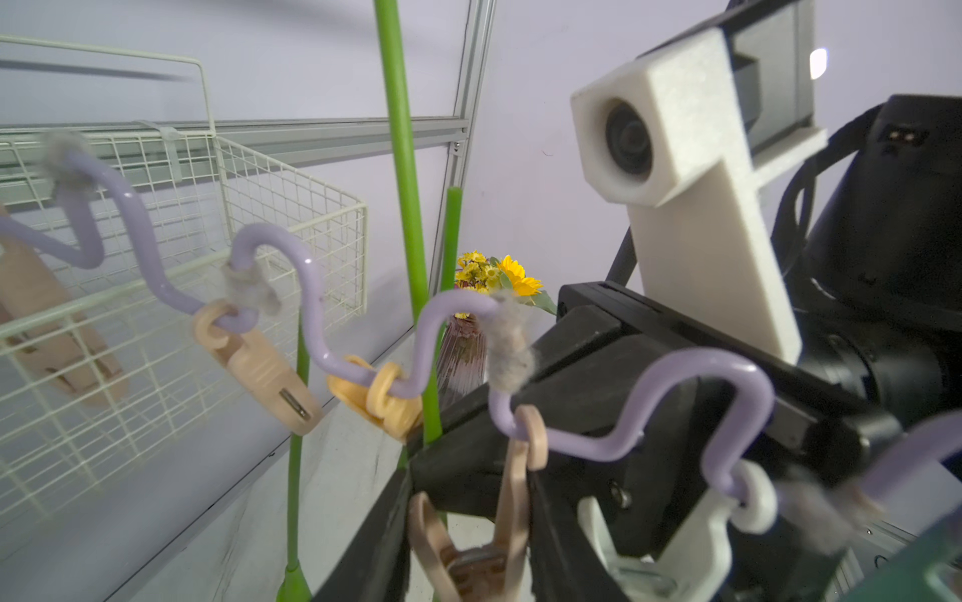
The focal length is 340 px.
The left/right gap between the gripper fingers and the beige clothespin at (512,470) measures 9 mm right.
The depth of the peach clothespin at (512,500) is 81 mm.
